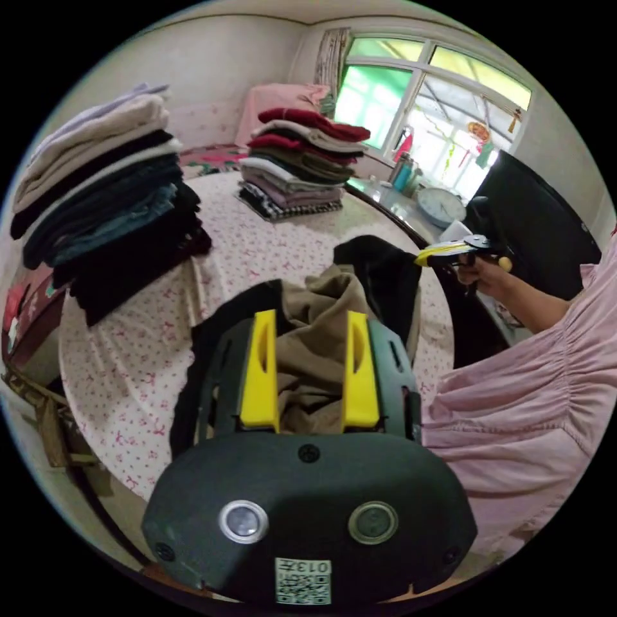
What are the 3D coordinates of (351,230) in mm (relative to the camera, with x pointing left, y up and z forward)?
(-160, 321, 659)

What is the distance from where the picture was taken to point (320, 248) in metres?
0.546

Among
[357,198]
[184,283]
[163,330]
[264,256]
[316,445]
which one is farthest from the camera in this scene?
[357,198]

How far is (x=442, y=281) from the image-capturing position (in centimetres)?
71.0

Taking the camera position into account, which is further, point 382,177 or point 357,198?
point 382,177

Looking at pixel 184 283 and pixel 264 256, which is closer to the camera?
pixel 184 283

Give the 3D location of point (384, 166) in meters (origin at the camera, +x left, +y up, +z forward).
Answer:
(-0.654, 1.290, 1.220)

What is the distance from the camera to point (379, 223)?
767 mm

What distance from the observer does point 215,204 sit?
0.578 metres

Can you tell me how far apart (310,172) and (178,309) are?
1.856 feet

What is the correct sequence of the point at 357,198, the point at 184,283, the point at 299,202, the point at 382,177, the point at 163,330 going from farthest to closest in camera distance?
the point at 382,177, the point at 357,198, the point at 299,202, the point at 184,283, the point at 163,330

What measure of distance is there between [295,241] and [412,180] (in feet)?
4.073

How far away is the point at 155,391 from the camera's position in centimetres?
24.0

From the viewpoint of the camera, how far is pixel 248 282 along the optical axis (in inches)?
16.35

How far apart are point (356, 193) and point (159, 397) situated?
3.926 feet

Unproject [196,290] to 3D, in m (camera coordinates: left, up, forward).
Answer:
(0.266, 0.051, 0.373)

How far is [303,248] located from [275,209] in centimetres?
18.9

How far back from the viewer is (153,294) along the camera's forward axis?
0.337 m

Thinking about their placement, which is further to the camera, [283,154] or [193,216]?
[283,154]

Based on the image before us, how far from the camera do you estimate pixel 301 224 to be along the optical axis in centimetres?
60.0

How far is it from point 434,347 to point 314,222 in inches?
23.02

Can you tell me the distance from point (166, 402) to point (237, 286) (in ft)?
0.945

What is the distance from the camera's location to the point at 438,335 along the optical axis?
1.535ft
